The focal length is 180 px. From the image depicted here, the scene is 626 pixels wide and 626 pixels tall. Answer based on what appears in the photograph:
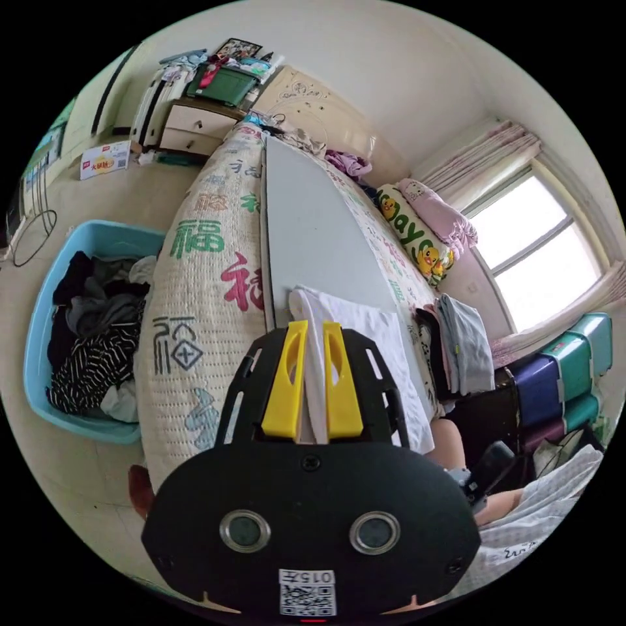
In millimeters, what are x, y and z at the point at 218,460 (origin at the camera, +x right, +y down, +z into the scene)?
(-31, 45, 44)

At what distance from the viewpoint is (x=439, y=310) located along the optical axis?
2.570 feet

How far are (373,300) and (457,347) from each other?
0.472m

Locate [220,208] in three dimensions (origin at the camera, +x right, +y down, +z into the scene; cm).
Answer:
(-24.5, -28.7, 38.4)

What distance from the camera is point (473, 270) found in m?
1.632

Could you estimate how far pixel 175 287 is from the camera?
0.826ft

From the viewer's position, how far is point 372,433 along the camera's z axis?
0.059 meters

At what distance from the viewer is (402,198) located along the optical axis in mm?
1590

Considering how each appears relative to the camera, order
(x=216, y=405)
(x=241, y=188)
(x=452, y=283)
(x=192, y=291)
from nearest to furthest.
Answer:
(x=216, y=405) → (x=192, y=291) → (x=241, y=188) → (x=452, y=283)

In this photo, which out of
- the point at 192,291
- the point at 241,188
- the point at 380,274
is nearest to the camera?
the point at 192,291

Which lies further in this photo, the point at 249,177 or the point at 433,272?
the point at 433,272

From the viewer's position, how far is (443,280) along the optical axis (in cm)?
192.0

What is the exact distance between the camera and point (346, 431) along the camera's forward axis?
6.1cm

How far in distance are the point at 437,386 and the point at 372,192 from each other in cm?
217.7

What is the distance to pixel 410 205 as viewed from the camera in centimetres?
154.6

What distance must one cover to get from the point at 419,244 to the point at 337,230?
4.084 feet

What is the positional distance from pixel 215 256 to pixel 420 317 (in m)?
0.914

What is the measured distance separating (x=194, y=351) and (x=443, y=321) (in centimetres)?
94.4

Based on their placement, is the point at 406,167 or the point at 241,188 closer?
the point at 241,188

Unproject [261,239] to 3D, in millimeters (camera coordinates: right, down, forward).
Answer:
(-130, -195, 408)

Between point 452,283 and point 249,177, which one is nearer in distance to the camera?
point 249,177

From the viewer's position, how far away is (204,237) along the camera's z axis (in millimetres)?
319

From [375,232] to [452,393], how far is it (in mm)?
1055
